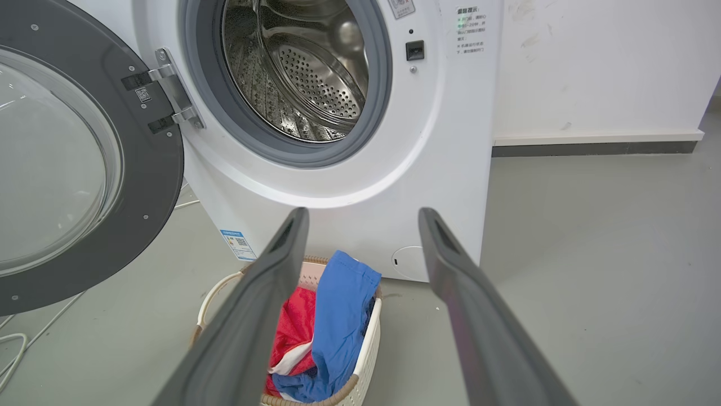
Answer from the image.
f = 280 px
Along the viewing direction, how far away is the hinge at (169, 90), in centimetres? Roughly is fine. Approx. 47 cm
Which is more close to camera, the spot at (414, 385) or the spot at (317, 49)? The spot at (414, 385)
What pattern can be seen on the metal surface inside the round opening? The shiny metal surface is dotted with many small holes.
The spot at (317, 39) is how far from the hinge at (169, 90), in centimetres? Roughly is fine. Approx. 40 cm
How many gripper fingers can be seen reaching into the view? Two
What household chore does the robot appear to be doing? Loading laundry
